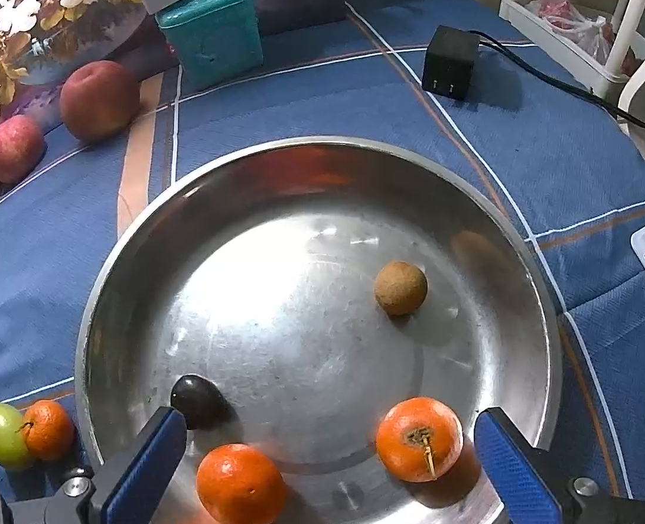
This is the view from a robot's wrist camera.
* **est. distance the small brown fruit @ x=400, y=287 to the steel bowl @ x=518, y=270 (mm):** 57
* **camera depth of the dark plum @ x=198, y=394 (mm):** 148
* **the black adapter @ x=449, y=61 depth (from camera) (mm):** 225
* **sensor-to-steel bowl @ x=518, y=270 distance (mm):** 151
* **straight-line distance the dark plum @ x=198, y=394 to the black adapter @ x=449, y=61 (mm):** 266
